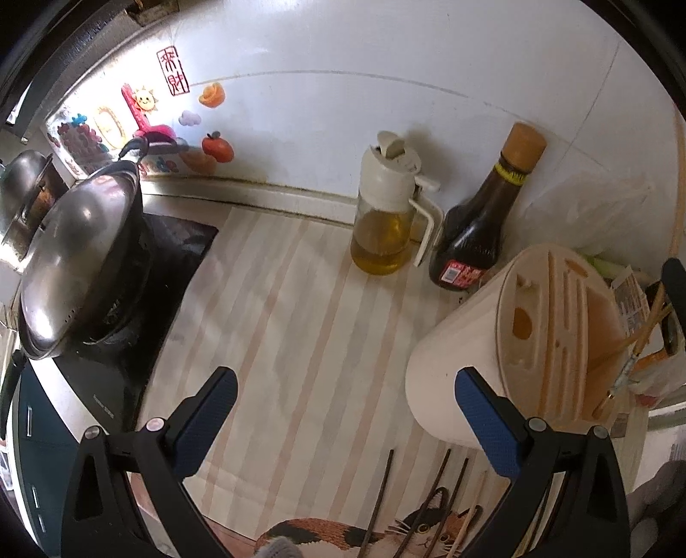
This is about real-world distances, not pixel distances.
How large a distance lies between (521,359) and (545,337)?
0.078 feet

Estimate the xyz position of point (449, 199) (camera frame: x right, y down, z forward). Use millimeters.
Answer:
(128, -113, 293)

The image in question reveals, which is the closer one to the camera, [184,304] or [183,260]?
[184,304]

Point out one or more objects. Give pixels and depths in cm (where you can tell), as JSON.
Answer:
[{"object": "holder", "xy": [506, 344], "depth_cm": 11.3}, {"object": "lidded wok", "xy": [82, 258]}, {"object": "oil dispenser", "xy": [386, 210], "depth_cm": 23.9}, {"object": "dark sauce bottle", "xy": [485, 215], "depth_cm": 22.2}]

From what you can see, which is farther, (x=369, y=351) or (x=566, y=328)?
(x=369, y=351)

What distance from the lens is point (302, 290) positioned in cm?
33.9

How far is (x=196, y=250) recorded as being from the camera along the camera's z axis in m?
0.366

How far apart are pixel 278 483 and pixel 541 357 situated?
0.965 ft

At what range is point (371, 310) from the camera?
0.328 m

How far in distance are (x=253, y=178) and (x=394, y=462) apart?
1.425 ft

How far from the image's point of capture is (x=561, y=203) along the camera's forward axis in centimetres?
20.9

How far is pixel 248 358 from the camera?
11.91 inches

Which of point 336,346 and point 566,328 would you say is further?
point 336,346

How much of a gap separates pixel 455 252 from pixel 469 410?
0.694 ft

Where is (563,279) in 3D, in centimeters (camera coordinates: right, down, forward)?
(14.4, -0.8, 12.9)

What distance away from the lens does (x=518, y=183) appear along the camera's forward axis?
17.6 cm

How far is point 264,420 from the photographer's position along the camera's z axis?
0.272 meters

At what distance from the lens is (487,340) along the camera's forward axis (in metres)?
0.122
